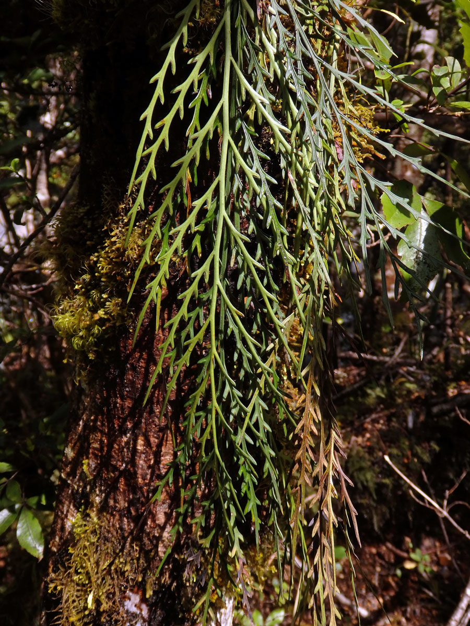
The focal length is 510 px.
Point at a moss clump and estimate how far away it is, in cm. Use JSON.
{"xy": [94, 275], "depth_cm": 51.2}
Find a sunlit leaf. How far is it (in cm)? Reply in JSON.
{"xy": [30, 533], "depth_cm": 66.9}
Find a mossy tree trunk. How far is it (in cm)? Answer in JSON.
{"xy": [109, 360], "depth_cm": 50.2}
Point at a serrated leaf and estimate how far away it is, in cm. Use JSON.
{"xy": [422, 255], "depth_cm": 47.6}
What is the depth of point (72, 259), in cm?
52.1
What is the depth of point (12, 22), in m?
0.79
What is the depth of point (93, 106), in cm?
50.0
